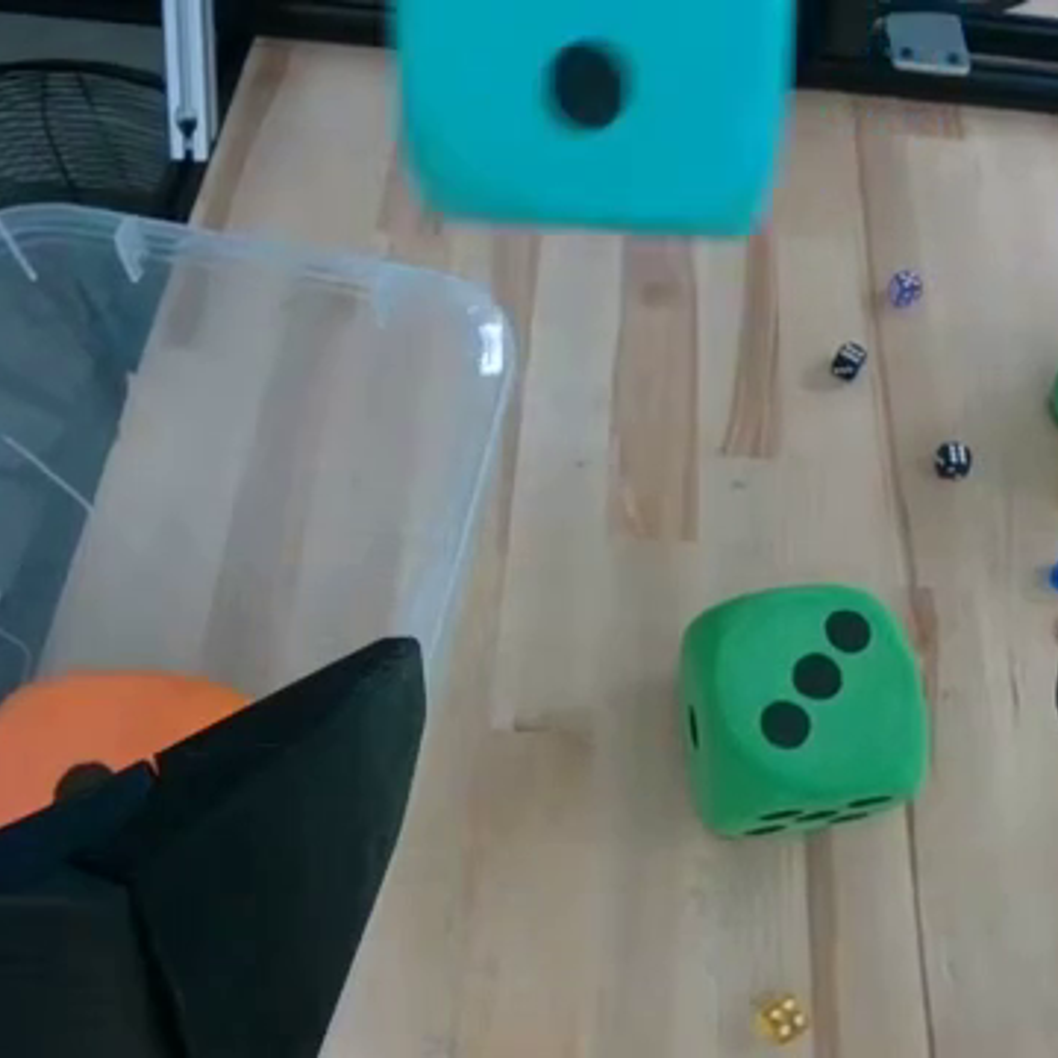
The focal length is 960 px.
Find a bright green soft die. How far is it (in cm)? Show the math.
Location: (800, 665)
Edges: (687, 720), (921, 696)
Size in pixels = sqrt((921 - 687)**2 + (720 - 696)**2) = 235 px
Actual size ~ 8.4 cm
Distance from the camera = focal length * actual size / size in pixels = 960 * 8.4 / 235 = 34.3 cm
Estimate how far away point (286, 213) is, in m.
0.518
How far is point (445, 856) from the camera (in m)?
0.373
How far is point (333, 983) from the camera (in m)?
0.085
